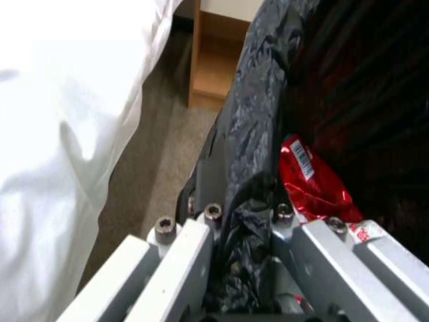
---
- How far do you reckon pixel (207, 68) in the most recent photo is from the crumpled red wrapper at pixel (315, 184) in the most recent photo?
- 69.0 cm
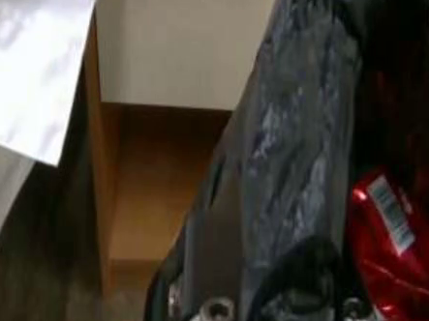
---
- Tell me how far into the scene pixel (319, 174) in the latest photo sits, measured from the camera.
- 9.7 cm
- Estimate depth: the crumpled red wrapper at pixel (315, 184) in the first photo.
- 23.5 cm
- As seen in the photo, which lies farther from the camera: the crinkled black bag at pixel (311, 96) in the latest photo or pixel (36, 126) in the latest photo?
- pixel (36, 126) in the latest photo
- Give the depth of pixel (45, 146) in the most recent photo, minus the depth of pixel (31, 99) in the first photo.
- 7.4 cm
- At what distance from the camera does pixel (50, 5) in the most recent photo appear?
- 22.1 cm
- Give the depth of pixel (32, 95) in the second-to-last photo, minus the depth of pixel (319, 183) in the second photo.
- 5.0 cm
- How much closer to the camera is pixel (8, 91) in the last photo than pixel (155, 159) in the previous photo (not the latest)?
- 51.9 cm
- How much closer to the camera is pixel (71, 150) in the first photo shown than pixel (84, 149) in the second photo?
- 61.5 cm
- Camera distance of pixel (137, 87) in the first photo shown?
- 28.0 cm
